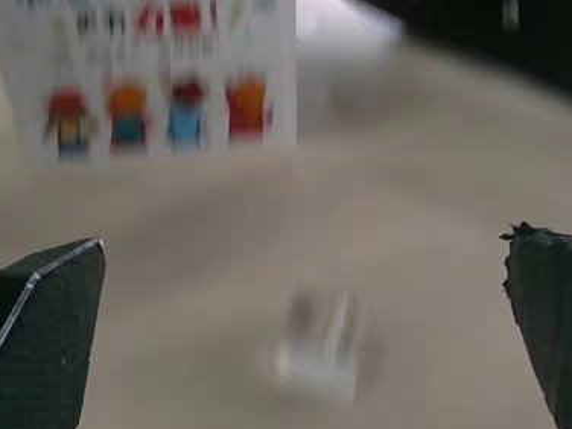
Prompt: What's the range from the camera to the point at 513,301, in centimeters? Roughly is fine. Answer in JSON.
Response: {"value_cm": 10}

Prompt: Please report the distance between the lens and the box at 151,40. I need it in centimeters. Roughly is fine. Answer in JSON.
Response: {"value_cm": 32}

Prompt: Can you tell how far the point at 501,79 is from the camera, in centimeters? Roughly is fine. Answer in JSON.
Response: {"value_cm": 39}

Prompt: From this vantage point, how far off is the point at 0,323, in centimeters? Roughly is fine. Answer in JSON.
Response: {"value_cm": 7}

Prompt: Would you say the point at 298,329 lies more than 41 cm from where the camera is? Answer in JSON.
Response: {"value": false}

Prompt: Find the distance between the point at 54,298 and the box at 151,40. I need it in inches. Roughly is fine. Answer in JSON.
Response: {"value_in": 10}

